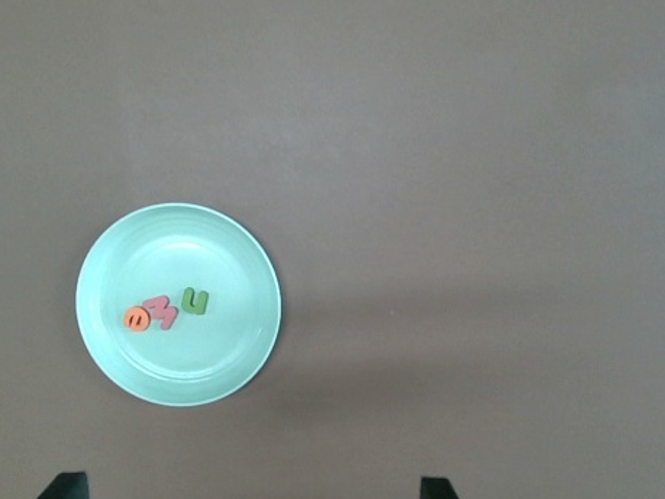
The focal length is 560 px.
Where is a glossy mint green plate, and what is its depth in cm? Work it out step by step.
Location: (178, 287)
Edge pixels: (76, 304), (280, 304)
Size in pixels = 280 − 76 = 204 px
Real size ≈ 19.8 cm
Depth = focal length × real size ÷ size in pixels = 560 × 19.8 ÷ 204 = 54.4 cm
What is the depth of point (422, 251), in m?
0.55
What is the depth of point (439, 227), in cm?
54.8
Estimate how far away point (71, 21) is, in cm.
53.4
